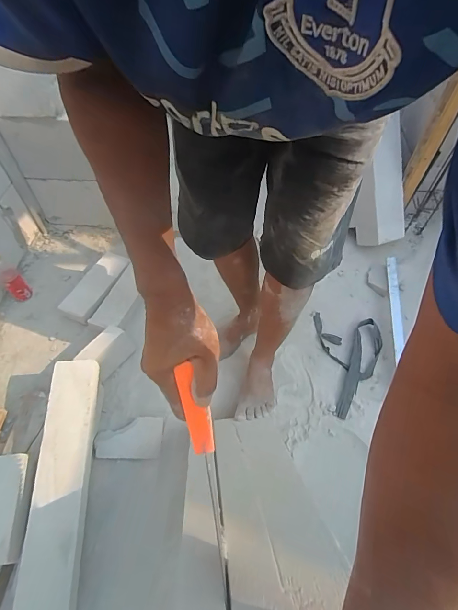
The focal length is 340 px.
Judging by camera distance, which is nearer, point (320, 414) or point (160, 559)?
point (160, 559)

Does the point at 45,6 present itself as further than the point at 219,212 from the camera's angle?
No

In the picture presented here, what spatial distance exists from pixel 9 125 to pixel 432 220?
59.99 inches

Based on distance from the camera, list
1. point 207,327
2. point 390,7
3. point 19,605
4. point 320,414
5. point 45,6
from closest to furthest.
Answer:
point 390,7
point 45,6
point 207,327
point 19,605
point 320,414

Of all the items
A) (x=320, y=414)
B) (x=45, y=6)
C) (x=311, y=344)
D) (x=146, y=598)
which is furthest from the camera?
(x=311, y=344)

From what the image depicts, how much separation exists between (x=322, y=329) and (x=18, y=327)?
100.6 centimetres

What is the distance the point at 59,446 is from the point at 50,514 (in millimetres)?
134

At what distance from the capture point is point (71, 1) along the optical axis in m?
0.205

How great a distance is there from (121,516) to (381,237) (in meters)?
1.178

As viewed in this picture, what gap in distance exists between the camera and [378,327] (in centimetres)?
110.8

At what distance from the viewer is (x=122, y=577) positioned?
73.8cm

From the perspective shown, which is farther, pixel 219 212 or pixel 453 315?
pixel 219 212

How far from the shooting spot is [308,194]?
0.532 meters

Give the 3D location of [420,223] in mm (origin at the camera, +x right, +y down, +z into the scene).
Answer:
(787, -335, 1388)

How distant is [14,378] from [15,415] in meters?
0.135

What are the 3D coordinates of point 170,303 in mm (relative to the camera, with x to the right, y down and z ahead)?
(-57, -2, 331)

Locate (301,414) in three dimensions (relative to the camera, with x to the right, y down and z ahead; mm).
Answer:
(207, 312, 964)

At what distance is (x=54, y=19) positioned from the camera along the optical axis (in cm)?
22.6

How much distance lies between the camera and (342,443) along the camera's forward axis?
91.7cm

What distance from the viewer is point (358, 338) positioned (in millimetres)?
1095

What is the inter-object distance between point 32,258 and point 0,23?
1212mm

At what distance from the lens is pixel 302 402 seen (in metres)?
0.982

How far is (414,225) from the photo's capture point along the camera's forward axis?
54.84 inches
